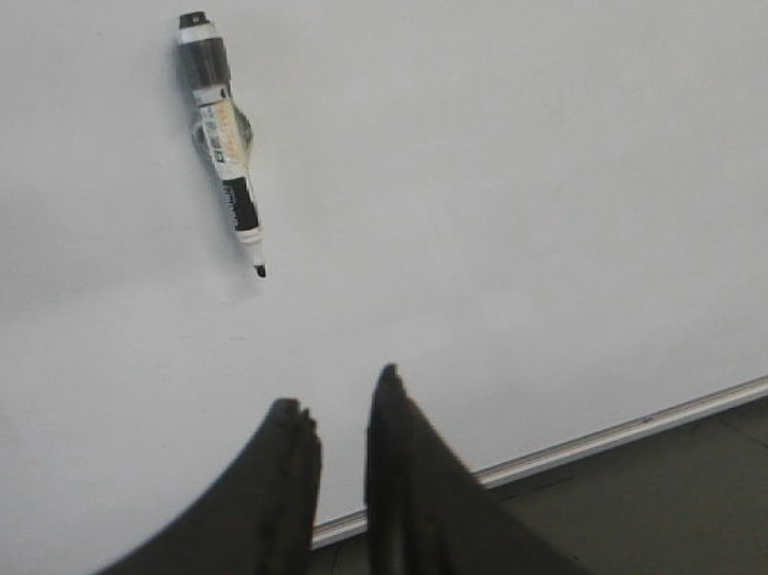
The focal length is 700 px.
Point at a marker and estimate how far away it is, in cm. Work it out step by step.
Pixel: (224, 137)
Opposite edges: (189, 14), (263, 258)
Size in pixels = sqrt((263 - 189)**2 + (258 - 14)**2) = 255 px
Actual size ~ 12.7 cm
Depth = focal length * actual size / size in pixels = 700 * 12.7 / 255 = 34.9 cm
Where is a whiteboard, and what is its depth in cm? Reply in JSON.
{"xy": [532, 190], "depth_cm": 42.7}
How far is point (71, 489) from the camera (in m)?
0.44
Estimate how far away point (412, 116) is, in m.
0.39
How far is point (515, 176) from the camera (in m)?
0.42
